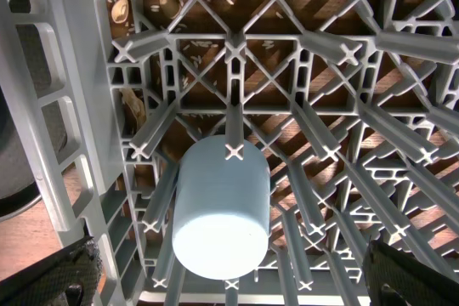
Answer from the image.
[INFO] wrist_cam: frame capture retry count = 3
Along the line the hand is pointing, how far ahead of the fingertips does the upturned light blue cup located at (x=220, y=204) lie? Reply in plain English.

6.1 cm in the pointing direction.

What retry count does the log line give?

3

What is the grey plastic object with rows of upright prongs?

A dish rack

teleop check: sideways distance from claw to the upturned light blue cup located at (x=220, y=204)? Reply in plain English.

Something like 0.4 cm left.

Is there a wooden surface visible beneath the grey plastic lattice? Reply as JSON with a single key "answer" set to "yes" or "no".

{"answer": "yes"}

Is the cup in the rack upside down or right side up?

Upside down

